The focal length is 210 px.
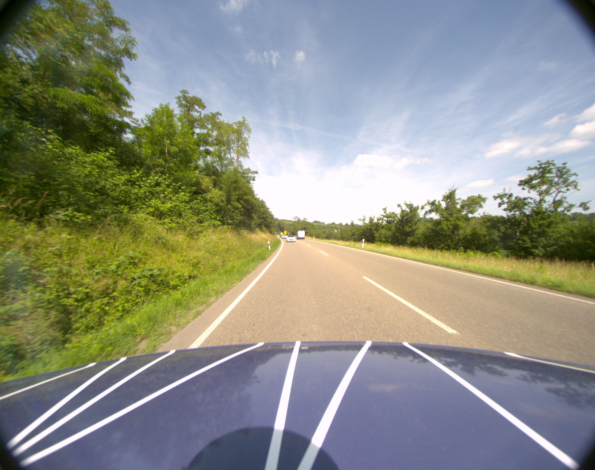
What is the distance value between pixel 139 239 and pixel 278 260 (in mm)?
7906

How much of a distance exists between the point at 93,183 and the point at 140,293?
5802 millimetres

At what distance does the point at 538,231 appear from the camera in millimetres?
18503

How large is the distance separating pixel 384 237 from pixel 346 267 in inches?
1536

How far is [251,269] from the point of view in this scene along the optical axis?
1015 cm

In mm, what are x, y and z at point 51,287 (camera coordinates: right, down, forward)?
(-4465, 907, 3774)

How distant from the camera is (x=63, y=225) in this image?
4937 millimetres

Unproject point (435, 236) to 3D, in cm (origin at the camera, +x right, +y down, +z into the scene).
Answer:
(1967, -16, 3015)

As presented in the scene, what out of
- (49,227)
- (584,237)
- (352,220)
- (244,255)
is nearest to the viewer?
(49,227)

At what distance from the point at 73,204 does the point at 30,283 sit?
9.33 feet

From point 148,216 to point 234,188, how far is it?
10.6m

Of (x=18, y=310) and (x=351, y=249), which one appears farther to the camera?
(x=351, y=249)

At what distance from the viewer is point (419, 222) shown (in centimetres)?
3552

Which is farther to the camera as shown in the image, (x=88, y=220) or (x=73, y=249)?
(x=88, y=220)

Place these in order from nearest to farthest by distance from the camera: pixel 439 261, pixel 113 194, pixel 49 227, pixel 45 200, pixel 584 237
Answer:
pixel 49 227
pixel 45 200
pixel 113 194
pixel 439 261
pixel 584 237

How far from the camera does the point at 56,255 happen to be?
441cm

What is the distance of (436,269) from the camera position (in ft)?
30.5

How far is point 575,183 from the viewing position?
804 inches

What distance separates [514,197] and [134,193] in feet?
111

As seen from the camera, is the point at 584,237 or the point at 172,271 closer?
the point at 172,271

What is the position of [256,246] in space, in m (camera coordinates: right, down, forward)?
(-4.38, 0.95, 21.91)

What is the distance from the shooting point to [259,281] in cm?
776

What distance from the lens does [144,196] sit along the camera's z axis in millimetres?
10254
